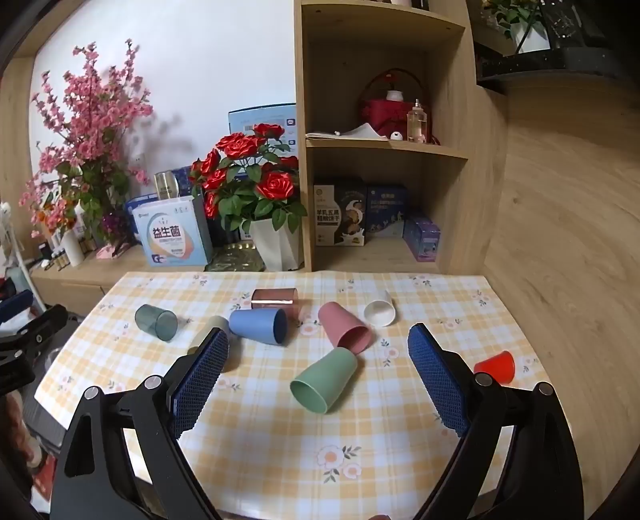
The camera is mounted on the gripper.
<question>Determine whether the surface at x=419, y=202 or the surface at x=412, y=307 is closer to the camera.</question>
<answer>surface at x=412, y=307</answer>
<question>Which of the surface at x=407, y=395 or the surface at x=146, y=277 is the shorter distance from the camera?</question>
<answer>surface at x=407, y=395</answer>
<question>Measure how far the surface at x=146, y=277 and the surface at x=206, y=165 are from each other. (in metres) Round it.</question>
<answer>0.45</answer>
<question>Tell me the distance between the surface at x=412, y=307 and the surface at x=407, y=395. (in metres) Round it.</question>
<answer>0.24</answer>
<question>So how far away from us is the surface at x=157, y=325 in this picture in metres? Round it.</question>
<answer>0.44</answer>
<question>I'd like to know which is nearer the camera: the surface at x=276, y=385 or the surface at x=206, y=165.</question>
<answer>surface at x=276, y=385</answer>
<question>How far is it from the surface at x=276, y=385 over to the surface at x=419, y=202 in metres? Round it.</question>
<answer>0.83</answer>
